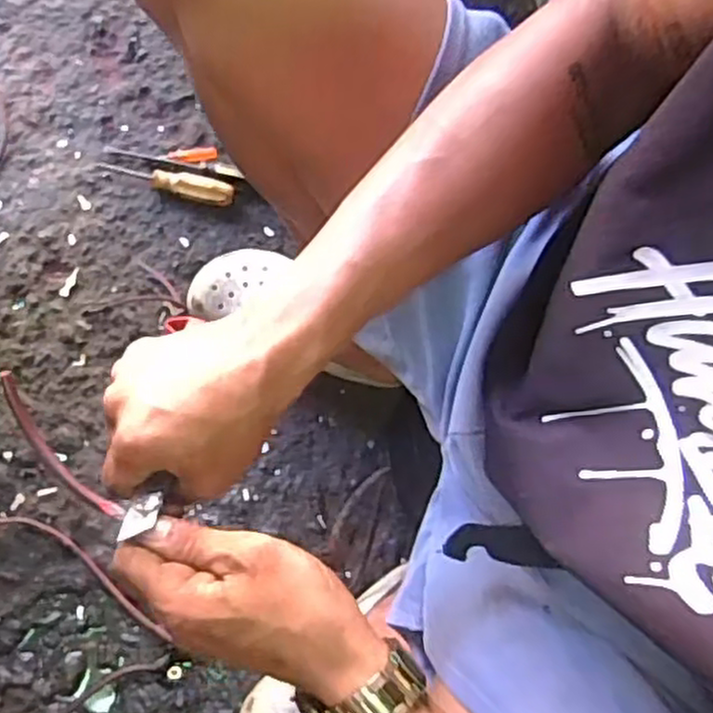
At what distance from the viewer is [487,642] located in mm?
487

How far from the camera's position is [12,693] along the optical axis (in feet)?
2.285

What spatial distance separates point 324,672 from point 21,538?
528mm

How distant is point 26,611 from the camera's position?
28.28 inches

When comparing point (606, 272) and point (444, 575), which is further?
point (444, 575)

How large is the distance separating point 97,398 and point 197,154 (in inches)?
12.22

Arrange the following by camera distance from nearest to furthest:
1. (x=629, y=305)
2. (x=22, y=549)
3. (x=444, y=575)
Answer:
1. (x=629, y=305)
2. (x=444, y=575)
3. (x=22, y=549)

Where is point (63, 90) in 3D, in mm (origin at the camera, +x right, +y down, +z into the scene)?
(-361, -324, 855)

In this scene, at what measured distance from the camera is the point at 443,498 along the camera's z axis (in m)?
0.584

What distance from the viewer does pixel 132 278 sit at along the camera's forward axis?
0.813 meters

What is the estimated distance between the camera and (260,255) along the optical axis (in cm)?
80.4

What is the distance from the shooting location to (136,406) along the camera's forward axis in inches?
14.24

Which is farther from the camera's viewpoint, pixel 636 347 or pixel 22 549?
pixel 22 549

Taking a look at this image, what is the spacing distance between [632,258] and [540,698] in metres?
0.259

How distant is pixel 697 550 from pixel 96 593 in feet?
1.977

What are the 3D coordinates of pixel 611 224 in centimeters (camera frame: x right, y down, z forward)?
(11.0, -5.9, 36.2)

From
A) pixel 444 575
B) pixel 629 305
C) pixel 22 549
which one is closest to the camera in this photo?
pixel 629 305

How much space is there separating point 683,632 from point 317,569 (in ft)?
0.490

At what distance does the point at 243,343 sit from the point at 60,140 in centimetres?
59.7

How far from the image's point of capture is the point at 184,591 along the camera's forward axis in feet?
1.089

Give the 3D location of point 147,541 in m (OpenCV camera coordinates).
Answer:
(-0.107, 0.093, 0.353)

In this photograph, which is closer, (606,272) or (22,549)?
(606,272)

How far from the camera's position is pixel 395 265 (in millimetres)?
387
